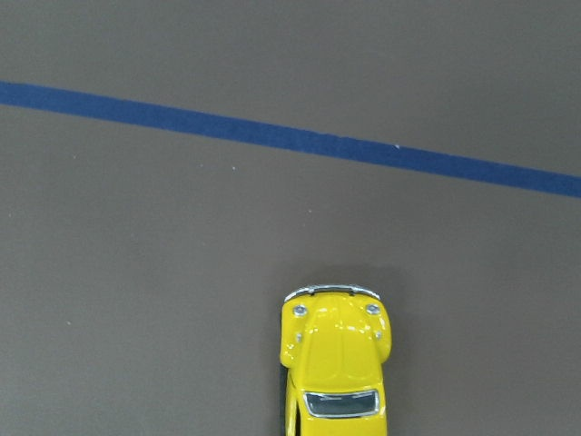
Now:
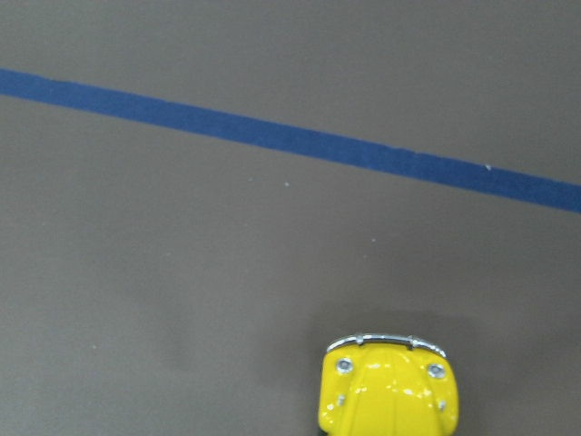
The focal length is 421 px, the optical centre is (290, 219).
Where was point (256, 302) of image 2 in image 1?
[214, 271]
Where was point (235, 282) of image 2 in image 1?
[194, 256]
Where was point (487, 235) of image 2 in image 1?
[399, 201]
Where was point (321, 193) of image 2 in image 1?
[264, 175]
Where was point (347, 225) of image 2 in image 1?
[287, 200]
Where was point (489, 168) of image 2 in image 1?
[398, 147]
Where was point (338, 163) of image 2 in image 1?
[276, 148]
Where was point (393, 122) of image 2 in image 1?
[319, 111]
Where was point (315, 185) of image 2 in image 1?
[258, 168]
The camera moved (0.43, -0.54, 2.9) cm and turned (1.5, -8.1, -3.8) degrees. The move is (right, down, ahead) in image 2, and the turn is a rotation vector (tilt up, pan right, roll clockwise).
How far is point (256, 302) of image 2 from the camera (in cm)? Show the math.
In image 1: (214, 271)
Lens distortion: small
Without the rotation = (214, 271) rotated by (-1.5, 8.1, 3.8) degrees = (271, 278)
Shift in y = 278 − 302 = -24 px
Pixels from centre = 278 − 219 = 59 px
Depth = (focal length × move down − pixels from centre × move ahead) / shift = (421 × (-0.54) − 59 × 2.9) / (-24) = (-227.34 − 171.1) / (-24) = -398.44 / (-24) = 16.6 cm
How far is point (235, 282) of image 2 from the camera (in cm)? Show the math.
In image 1: (194, 256)
Lens distortion: small
Without the rotation = (194, 256) rotated by (-1.5, 8.1, 3.8) degrees = (252, 262)
Shift in y = 262 − 282 = -20 px
Pixels from centre = 262 − 219 = 43 px
Depth = (focal length × move down − pixels from centre × move ahead) / shift = (421 × (-0.54) − 43 × 2.9) / (-20) = (-227.34 − 124.7) / (-20) = -352.04 / (-20) = 17.6 cm
